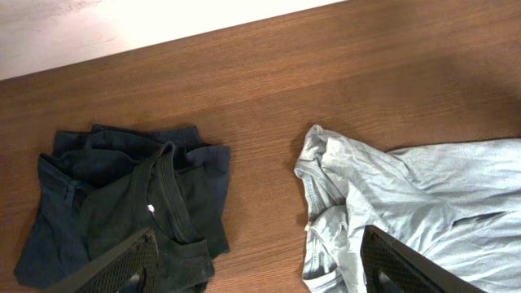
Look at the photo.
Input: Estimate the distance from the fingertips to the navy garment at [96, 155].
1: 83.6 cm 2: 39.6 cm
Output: 2
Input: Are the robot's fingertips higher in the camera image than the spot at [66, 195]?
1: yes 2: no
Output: 2
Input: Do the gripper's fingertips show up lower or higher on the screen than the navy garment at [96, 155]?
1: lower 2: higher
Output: 1
